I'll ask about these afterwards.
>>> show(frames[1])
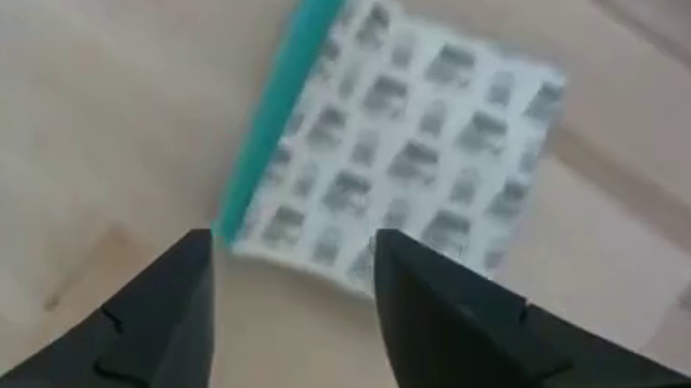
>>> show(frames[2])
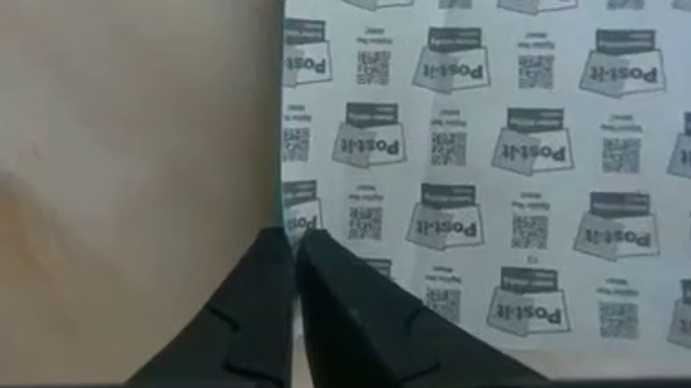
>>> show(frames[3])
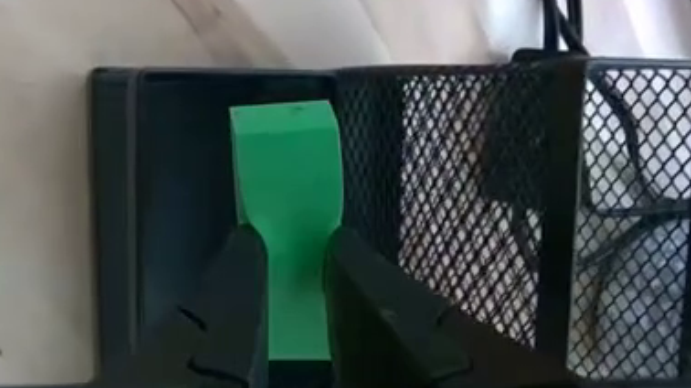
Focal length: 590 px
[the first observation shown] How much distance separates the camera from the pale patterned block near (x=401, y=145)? 175 mm.
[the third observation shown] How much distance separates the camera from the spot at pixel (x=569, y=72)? 101 mm.
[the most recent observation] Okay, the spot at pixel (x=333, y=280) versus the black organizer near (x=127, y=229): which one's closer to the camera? The spot at pixel (x=333, y=280).
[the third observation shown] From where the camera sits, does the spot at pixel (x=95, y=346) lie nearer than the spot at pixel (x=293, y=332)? No.
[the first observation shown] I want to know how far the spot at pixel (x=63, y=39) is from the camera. 164 mm.
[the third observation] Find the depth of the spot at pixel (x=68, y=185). 145 mm.
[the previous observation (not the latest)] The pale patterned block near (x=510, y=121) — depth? 122 mm.
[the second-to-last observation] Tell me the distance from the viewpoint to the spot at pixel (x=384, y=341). 70 mm.
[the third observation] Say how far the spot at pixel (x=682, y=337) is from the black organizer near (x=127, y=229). 125 mm.
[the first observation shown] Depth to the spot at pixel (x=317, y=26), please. 156 mm.
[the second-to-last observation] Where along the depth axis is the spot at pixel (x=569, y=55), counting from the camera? 122 mm.
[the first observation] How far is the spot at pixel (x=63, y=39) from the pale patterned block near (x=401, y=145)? 104 mm.
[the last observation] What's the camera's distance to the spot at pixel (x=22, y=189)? 138 mm.
